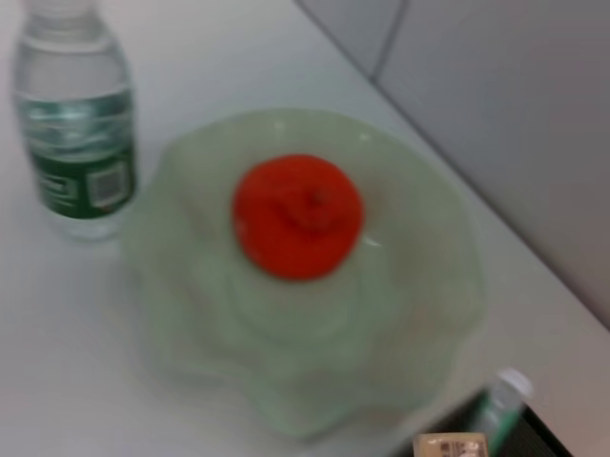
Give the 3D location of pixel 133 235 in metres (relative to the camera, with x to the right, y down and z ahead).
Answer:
(-0.099, 0.003, 0.323)

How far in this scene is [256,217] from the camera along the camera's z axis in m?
0.355

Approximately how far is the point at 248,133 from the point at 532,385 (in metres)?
0.251

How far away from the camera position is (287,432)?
0.333 m

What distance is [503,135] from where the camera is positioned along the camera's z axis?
0.418m

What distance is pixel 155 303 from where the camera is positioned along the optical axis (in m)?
0.313

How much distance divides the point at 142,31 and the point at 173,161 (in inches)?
7.71

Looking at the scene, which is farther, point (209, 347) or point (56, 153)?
point (209, 347)

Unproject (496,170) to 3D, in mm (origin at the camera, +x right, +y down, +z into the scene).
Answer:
(139, -45, 438)

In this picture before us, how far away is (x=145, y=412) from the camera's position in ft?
1.061

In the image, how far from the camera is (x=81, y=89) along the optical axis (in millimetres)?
282

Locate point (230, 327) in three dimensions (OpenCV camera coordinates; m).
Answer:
(-0.050, 0.061, 0.358)

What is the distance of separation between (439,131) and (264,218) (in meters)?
0.190

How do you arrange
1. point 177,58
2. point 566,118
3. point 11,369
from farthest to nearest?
1. point 177,58
2. point 566,118
3. point 11,369

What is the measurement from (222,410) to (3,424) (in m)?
0.114

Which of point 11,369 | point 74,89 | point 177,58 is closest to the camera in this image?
point 74,89

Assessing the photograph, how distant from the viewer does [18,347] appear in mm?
329

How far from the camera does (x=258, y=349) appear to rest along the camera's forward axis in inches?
13.94

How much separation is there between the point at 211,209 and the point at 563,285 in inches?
10.45

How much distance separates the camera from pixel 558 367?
394 mm

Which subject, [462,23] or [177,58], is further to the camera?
[177,58]

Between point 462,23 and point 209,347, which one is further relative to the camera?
point 462,23

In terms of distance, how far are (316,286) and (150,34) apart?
271 millimetres
